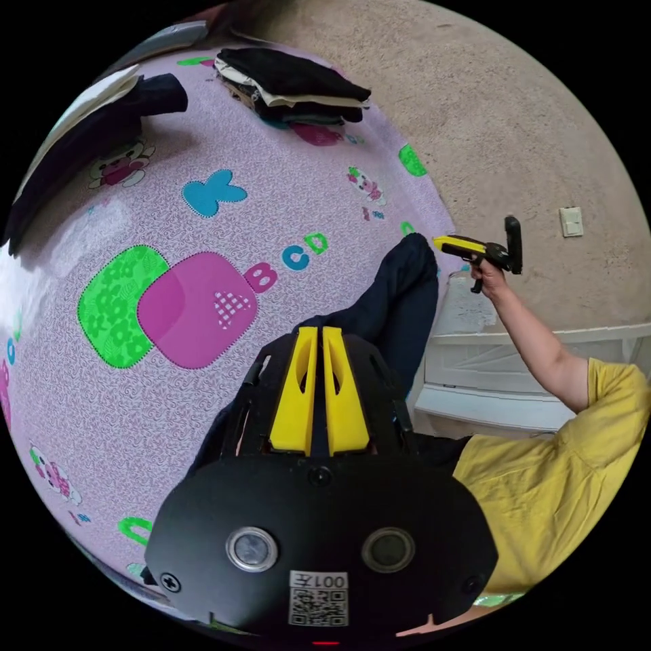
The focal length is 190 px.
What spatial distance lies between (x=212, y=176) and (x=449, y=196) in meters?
0.84

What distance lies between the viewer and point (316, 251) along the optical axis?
0.35 metres

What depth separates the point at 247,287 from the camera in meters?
0.27

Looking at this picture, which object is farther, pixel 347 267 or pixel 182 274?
pixel 347 267

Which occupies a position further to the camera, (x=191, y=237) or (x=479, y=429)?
(x=479, y=429)

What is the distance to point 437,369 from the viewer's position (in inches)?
81.11

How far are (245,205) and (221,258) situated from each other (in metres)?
0.11

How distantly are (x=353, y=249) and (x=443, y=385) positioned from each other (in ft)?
7.37

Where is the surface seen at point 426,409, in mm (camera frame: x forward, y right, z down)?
(1904, 1096, 894)

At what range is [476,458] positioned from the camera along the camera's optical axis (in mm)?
300

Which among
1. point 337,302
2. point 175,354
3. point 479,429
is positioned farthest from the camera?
point 479,429

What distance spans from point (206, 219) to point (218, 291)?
0.12 meters

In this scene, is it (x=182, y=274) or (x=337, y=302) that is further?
(x=337, y=302)

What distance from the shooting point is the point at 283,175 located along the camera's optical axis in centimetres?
32.0

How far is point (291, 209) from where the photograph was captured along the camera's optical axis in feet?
1.08

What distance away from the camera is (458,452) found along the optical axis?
34.5 cm

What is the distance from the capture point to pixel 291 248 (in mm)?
323

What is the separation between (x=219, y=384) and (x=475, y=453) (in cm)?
54.5

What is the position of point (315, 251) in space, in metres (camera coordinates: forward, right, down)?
(0.354, -0.027, -0.152)

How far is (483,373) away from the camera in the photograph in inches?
63.88

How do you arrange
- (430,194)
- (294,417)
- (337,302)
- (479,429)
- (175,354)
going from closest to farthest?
1. (294,417)
2. (175,354)
3. (337,302)
4. (430,194)
5. (479,429)

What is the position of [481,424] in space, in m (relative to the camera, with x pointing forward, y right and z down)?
(1.438, 1.542, 0.953)

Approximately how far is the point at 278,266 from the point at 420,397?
7.654ft
